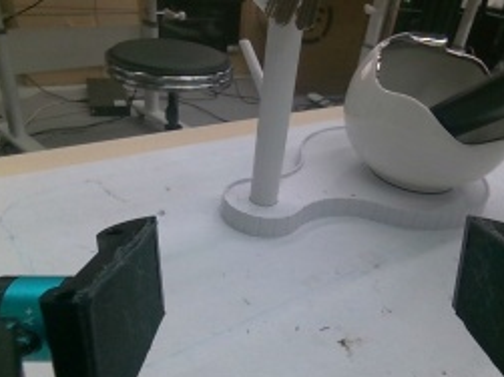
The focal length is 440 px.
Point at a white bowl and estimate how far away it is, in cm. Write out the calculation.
Location: (410, 75)
Edges: (368, 58), (484, 174)
Size in pixels = sqrt((484 - 368)^2 + (174 - 58)^2) = 164 px
Actual size ≈ 12.2 cm
Distance = focal length * actual size / size in pixels = 440 * 12.2 / 164 = 32.7 cm
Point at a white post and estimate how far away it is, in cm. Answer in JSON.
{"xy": [284, 35], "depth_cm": 23.6}
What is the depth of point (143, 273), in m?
0.094
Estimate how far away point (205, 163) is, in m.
0.371
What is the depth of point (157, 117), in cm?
187.3
